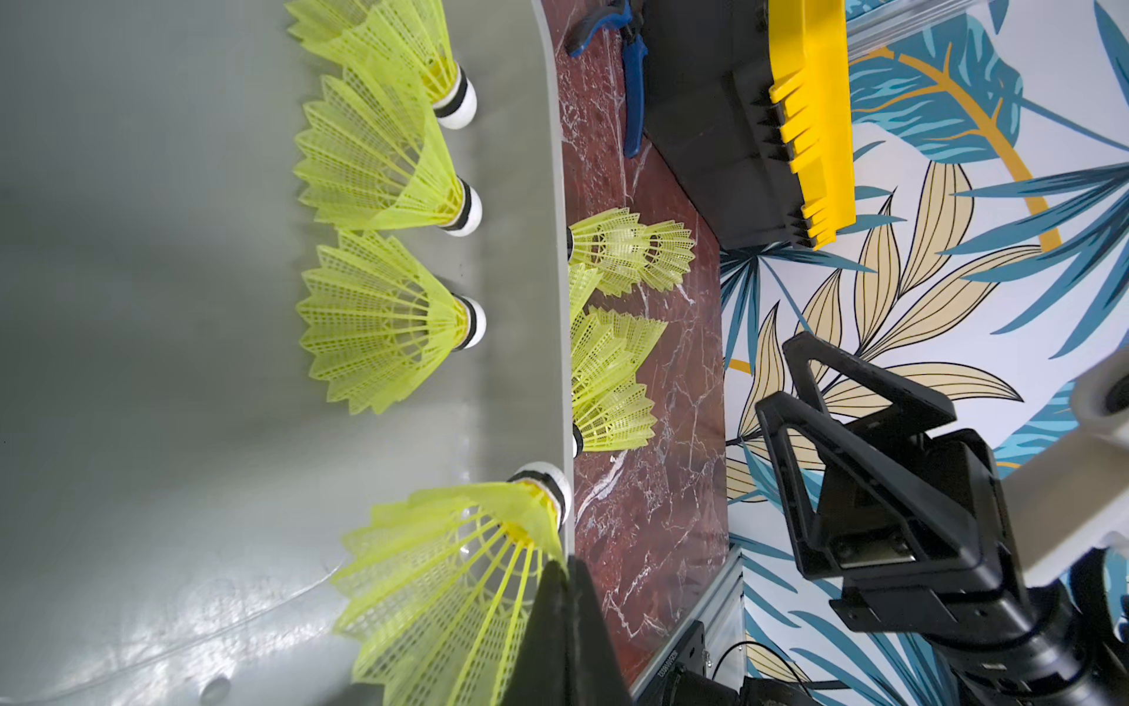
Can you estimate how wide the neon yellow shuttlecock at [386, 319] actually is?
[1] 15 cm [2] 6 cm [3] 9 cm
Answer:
[2]
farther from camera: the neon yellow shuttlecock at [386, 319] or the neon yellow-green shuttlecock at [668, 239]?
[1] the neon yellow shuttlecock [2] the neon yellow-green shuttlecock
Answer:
[2]
